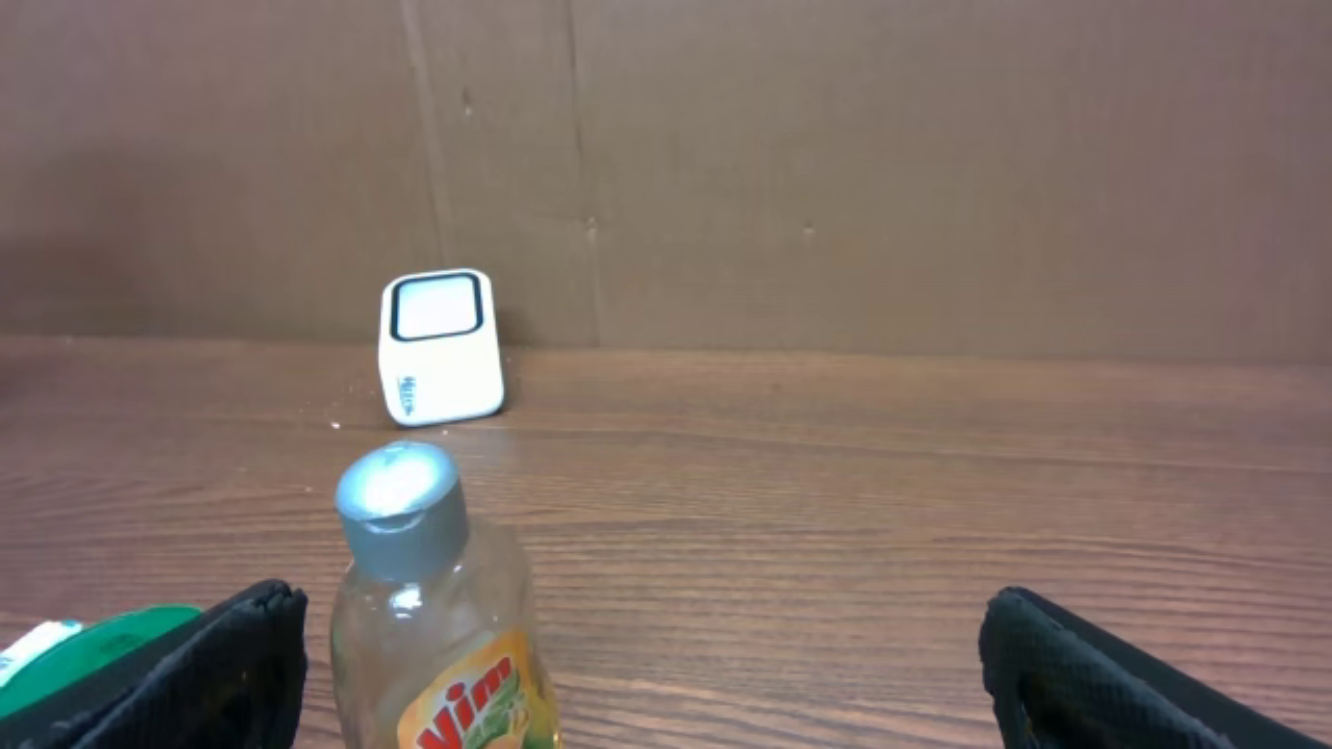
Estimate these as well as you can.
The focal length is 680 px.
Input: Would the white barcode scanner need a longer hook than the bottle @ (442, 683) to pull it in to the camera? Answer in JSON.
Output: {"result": "yes"}
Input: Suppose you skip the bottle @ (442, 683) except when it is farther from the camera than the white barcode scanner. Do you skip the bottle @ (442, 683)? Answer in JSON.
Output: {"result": "yes"}
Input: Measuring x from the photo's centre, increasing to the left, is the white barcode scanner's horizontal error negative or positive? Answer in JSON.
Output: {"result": "positive"}
